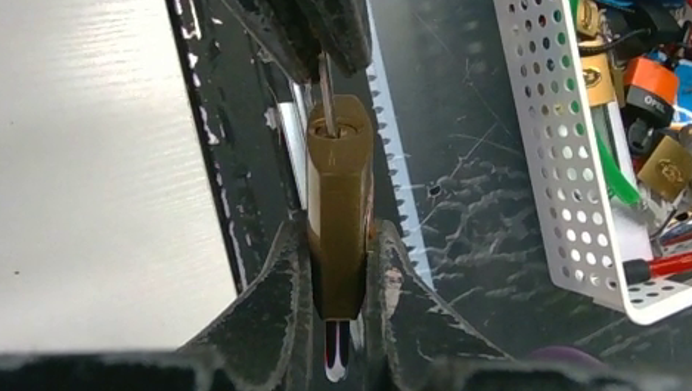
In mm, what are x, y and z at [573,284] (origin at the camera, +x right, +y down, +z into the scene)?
(163, 63, 459)

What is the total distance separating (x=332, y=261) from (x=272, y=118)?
297 mm

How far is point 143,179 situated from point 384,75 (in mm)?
170

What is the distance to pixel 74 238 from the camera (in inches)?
14.31

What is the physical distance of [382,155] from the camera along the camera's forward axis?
1.411 ft

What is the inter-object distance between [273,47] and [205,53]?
30.4 cm

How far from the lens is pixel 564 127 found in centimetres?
42.4

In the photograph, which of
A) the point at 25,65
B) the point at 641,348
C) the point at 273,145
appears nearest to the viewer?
the point at 25,65

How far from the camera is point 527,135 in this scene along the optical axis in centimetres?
46.2

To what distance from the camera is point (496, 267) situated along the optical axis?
468 mm

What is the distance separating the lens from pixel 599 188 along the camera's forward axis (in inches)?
15.81

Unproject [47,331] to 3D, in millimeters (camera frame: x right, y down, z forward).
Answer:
(-166, 75, 361)

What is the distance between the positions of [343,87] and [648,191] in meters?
0.255

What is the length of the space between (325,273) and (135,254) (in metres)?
0.294

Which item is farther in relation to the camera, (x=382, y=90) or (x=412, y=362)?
(x=382, y=90)

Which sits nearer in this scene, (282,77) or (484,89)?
(282,77)

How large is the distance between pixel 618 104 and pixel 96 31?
1.179 feet

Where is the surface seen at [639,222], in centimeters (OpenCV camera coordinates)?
(21.5, 1.9, 46.7)

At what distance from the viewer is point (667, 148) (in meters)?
0.485

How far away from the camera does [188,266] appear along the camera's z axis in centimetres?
38.8

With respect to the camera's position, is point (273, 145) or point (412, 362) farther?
point (273, 145)

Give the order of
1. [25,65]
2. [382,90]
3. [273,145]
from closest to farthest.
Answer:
[25,65] → [273,145] → [382,90]

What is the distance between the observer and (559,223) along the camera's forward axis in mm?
454
